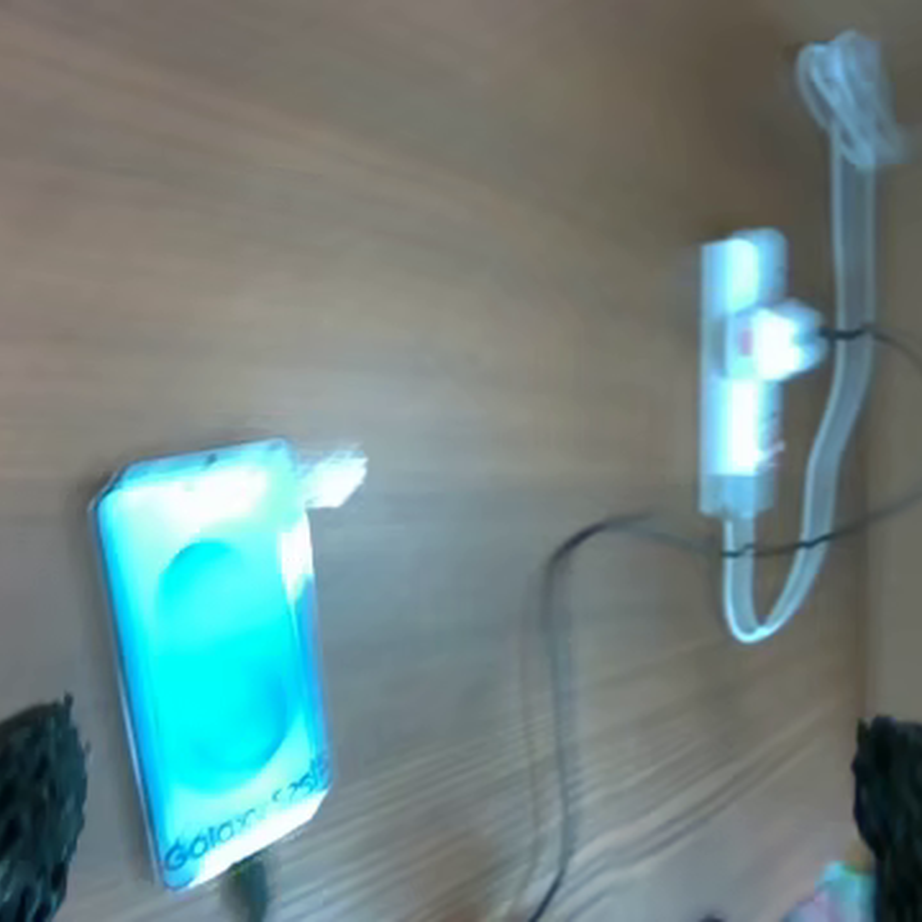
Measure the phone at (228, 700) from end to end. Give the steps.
Actual span ~ 15.1 cm
Opposite edges: (190, 455), (253, 855)
Span in the image = sqrt((253 - 190)**2 + (855 - 455)**2) = 405 px
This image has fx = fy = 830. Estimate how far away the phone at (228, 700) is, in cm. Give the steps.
Distance from the camera = focal length * actual span / span in the image = 830 * 15.1 / 405 = 30.9 cm
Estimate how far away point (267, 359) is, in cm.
32.2
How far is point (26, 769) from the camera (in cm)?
8.3
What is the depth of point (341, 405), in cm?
35.0
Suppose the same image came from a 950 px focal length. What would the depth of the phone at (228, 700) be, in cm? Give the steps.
Distance from the camera = focal length * actual span / span in the image = 950 * 15.1 / 405 = 35.4 cm
